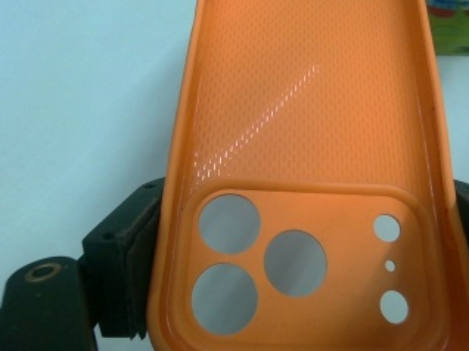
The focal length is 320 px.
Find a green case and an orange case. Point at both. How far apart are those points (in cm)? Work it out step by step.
Green case: pixel (465, 36), depth ≈ 19.1 cm
Orange case: pixel (311, 133), depth ≈ 9.8 cm
Gap in the image plane ≈ 12.5 cm
Depth gap = 19.1 − 9.8 = 9.3 cm
Total distance = √(gap in the image plane² + depth gap²) = √(12.5² + 9.3²) = 15.6 cm
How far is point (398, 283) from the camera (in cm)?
8.2
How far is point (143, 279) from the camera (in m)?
0.072
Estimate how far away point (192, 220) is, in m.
0.087
